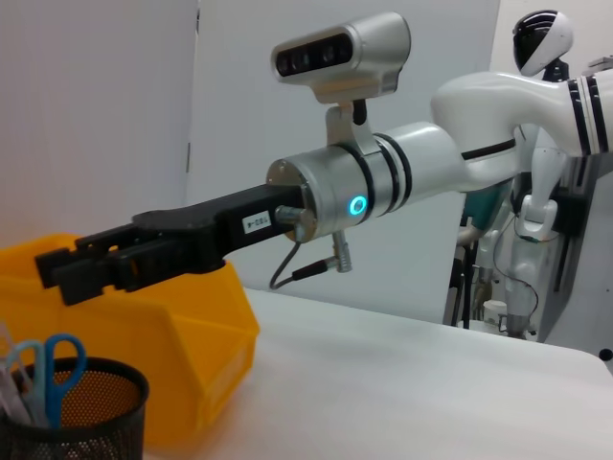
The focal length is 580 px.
Depth of the holder at (x=72, y=413) from the viewer? Give it in centimeters. Round it.
Answer:
The camera is 37 cm from the holder at (x=72, y=413).
What is the true 3D distance from the spot at pixel (x=388, y=424) to the holder at (x=72, y=413)? Give it in centimeters. Round it.
Answer:
29 cm or so.
The spot at pixel (x=569, y=228) is how far from the spot at pixel (x=386, y=343)? Give it in centimeters. Round it.
Answer:
Just about 145 cm.
the spot at pixel (x=386, y=343) further than 170 cm from cam
Answer:
no
Report the point-to-point distance between the spot at pixel (x=255, y=112) and the spot at pixel (x=276, y=307). Give it in centimeters. Round it.
Answer:
About 28 cm.
Let me know the depth of the spot at pixel (x=255, y=112). Give it in centimeters. Round it.
Answer:
It's 84 cm away.
From the camera's viewpoint, is the spot at pixel (x=276, y=307) closer in than the spot at pixel (x=388, y=424)?
Answer:
no
